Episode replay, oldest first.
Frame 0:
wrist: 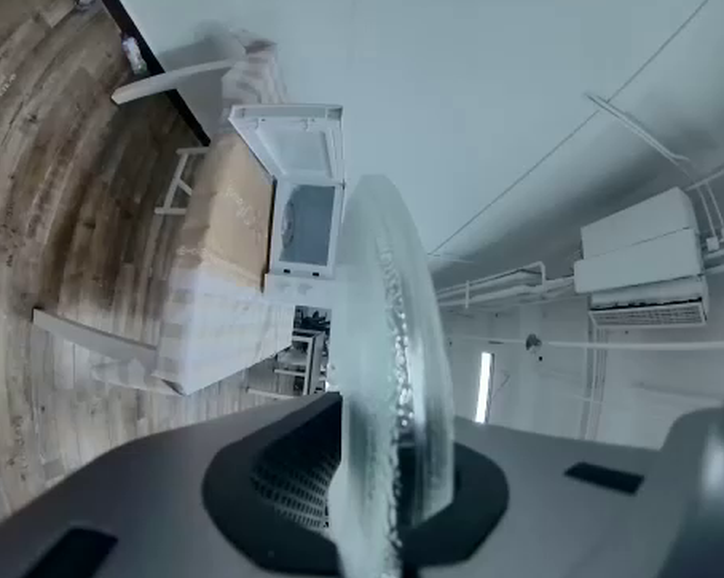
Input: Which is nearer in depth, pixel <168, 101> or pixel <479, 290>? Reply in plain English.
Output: That would be pixel <168, 101>.
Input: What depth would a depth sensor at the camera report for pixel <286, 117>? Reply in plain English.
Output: Roughly 39.7 cm.
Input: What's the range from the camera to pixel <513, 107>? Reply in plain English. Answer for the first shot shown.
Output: About 83.3 cm.
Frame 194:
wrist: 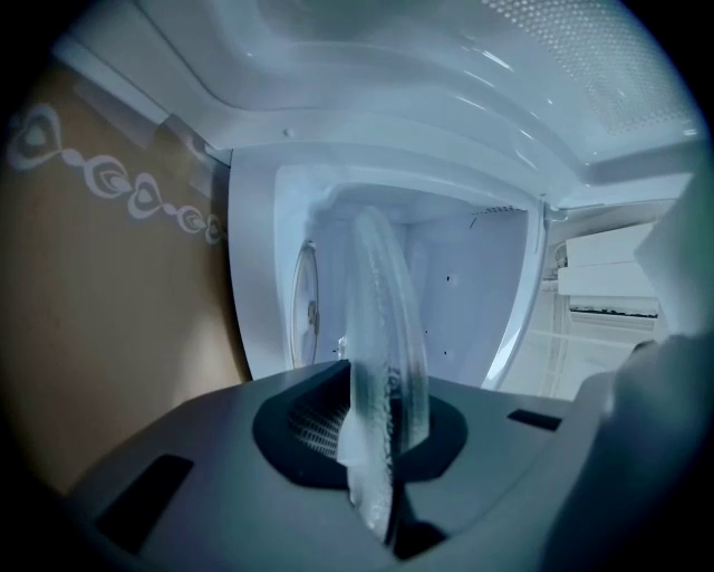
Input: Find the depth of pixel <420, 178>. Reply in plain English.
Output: Roughly 8.1 cm.
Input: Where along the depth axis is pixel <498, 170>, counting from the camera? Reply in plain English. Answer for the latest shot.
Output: Maybe 6.0 cm.
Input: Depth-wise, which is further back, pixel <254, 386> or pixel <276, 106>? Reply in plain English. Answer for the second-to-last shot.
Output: I'd go with pixel <254, 386>.
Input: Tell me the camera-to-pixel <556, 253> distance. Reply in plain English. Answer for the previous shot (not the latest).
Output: 218.2 cm or so.
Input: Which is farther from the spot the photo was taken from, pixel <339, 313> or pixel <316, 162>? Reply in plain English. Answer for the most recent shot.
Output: It would be pixel <339, 313>.
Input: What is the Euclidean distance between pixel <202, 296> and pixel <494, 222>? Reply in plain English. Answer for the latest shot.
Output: Estimated: 22.4 cm.
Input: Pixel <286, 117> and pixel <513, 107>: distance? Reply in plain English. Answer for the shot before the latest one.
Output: About 105.5 cm apart.
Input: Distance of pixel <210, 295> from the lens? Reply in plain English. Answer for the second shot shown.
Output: The depth is 8.4 cm.
